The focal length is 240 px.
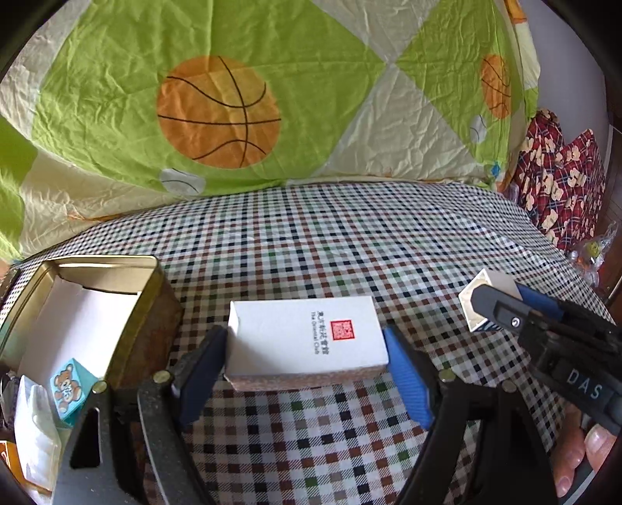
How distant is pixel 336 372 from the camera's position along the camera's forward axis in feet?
0.317

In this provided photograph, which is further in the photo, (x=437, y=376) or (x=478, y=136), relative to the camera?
(x=478, y=136)

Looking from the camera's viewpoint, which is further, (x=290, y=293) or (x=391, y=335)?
(x=290, y=293)

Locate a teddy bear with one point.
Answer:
(68,384)

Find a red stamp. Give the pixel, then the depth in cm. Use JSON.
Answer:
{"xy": [343, 330], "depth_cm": 11.0}

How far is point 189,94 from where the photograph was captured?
199mm

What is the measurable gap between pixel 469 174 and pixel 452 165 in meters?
0.064

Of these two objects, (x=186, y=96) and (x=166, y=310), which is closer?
(x=166, y=310)

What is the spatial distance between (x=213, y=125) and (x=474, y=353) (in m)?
0.354

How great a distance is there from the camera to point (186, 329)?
16.2cm

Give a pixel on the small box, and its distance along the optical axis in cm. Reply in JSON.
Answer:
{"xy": [497, 280], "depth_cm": 11.8}

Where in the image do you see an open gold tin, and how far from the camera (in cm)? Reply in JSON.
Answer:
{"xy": [153, 272], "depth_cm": 13.3}

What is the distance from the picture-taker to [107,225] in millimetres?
275

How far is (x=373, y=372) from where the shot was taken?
102 mm

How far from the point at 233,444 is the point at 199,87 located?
332 mm

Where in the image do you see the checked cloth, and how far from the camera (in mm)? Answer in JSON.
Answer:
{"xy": [350, 240], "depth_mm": 250}

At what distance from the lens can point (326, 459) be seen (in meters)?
0.098

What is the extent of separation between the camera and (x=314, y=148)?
298mm

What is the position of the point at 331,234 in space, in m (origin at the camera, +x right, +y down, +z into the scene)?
(0.030, -0.035, 0.259)

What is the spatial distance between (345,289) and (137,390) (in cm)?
16.8

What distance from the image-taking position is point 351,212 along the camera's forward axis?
294 mm

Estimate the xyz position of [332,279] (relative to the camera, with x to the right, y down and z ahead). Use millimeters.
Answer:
(25, 12, 207)
